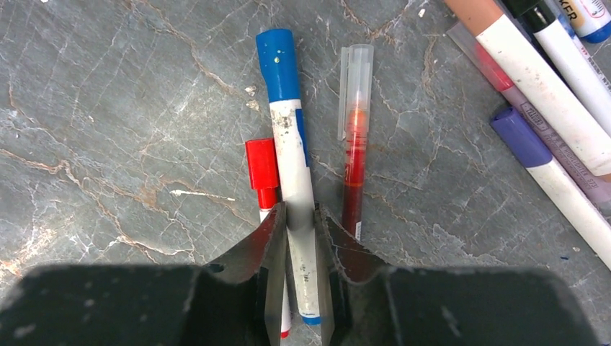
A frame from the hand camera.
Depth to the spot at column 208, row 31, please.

about 0.148 meters

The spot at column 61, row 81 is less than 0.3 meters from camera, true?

yes

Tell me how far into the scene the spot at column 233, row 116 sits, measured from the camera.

about 0.155 meters

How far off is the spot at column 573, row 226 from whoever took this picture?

about 0.162 meters

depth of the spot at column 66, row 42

about 0.150 meters

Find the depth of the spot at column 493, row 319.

about 0.031 meters

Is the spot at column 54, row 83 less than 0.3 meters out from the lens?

yes

